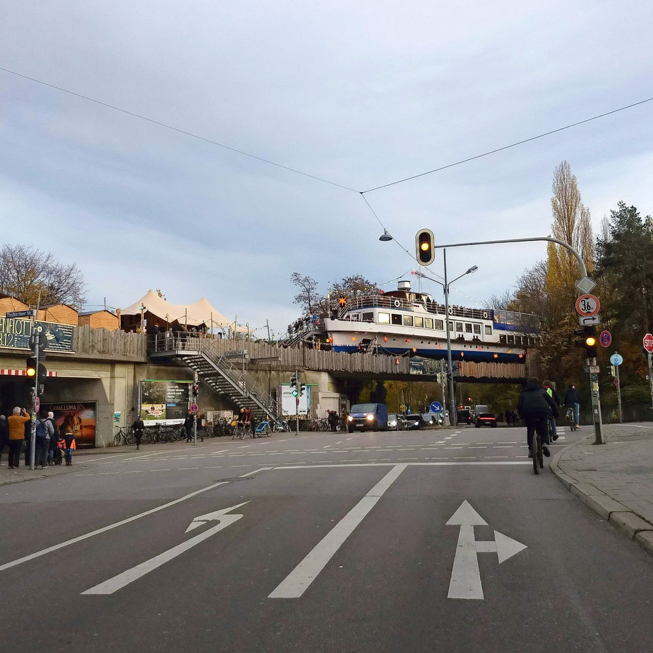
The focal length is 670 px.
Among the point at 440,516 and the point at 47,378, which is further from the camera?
the point at 47,378

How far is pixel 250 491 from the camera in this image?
11195mm

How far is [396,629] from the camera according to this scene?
14.0 ft

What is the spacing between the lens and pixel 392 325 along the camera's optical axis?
55.3m

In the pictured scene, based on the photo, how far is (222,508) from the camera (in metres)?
9.47

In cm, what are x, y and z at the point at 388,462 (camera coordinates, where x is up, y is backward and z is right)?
(-312, -1534, 141)

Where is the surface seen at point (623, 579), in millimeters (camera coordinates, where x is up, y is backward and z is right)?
(-2022, -5355, 2372)

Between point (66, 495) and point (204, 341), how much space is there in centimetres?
2734

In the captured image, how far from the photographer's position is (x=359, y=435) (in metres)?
31.9

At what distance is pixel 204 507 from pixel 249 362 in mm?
34882

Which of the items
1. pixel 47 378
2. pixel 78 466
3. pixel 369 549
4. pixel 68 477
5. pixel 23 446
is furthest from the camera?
pixel 47 378

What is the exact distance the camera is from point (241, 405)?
40594 mm

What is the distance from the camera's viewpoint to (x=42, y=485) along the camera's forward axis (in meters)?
15.6

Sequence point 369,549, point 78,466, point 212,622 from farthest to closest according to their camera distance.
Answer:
point 78,466
point 369,549
point 212,622

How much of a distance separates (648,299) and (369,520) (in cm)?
4030

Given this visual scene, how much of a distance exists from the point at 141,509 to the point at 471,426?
175ft

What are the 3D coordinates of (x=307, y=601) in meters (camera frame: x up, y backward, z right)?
(-2.01, -4.88, -0.14)

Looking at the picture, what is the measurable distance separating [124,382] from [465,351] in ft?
115

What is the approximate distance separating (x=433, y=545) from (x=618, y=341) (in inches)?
1682

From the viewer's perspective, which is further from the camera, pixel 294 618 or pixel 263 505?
pixel 263 505

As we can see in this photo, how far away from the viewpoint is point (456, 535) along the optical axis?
7.09m

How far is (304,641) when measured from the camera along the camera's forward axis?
161 inches
